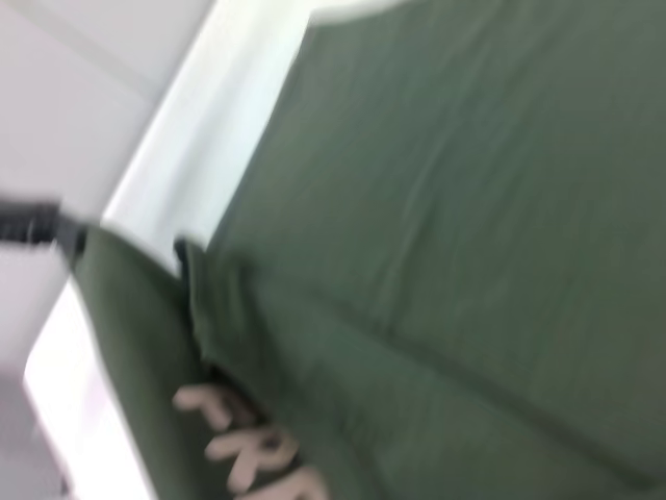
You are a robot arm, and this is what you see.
Q1. distance camera point <453, 454>
Tell me briefly.
A1. Its depth is about 31.0 cm.

Q2. Need depth of point <465, 285> from the camera. Tell me briefly.
A2. Depth: 34.6 cm.

Q3. Of point <547, 83> and point <608, 253>, which is a longer way from the camera? Tell me briefly.
A3. Point <547, 83> is the farther one.

Q4. is the camera less than 160 cm away from point <241, 50>
True or false?
A4. True.

Q5. please estimate depth for point <444, 147>
Tell me briefly.
A5. About 40.4 cm.

